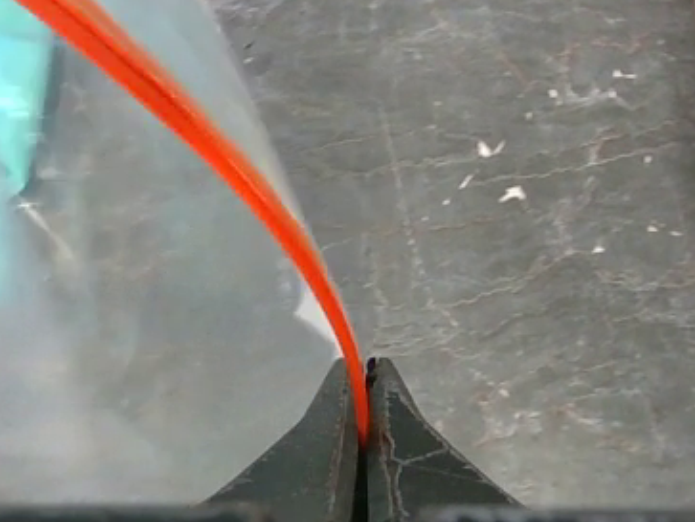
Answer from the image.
Let me know the depth of the spot at (552,450).
(A) 0.496 m
(B) 0.328 m
Answer:
(B) 0.328 m
Please report the distance between the lens and the spot at (226,33).
(A) 0.371 m
(B) 0.663 m
Answer:
(A) 0.371 m
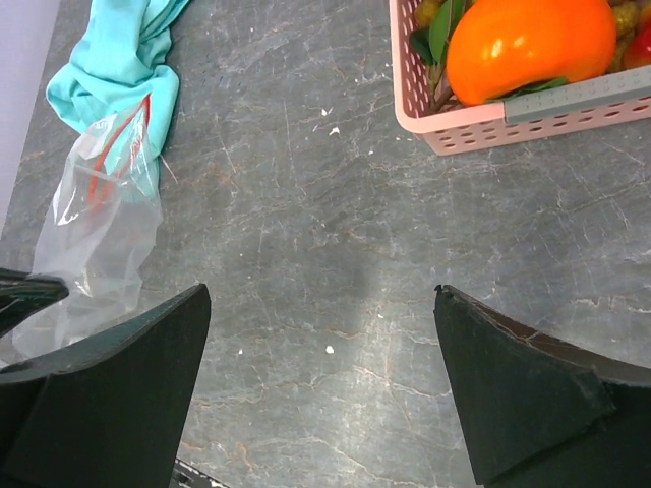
Let me know the depth of the spot at (293,42).
(A) 0.845 m
(B) 0.422 m
Answer:
(B) 0.422 m
Please report the distance between the lens and the spot at (52,454).
(A) 0.065 m
(B) 0.095 m
(C) 0.045 m
Answer:
(A) 0.065 m
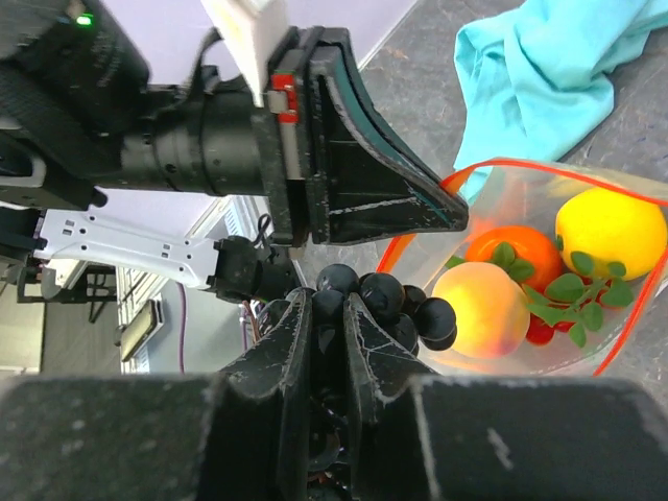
Let me know the depth of the spot at (528,327).
(A) 0.342 m
(B) 0.721 m
Answer:
(A) 0.342 m
Please report the distance between the lens and the spot at (212,333).
(A) 0.754 m
(B) 0.388 m
Answer:
(A) 0.754 m
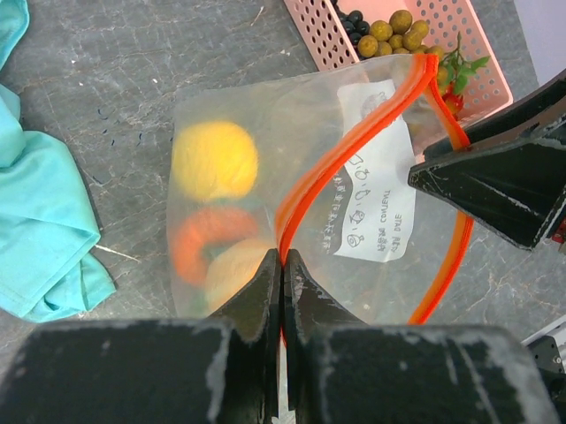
Let me know the depth of the spot at (490,134).
(A) 0.197 m
(B) 0.276 m
(C) 0.141 m
Answer:
(A) 0.197 m
Please report the distance between the lens and the spot at (297,298).
(A) 0.091 m
(B) 0.049 m
Answer:
(A) 0.091 m
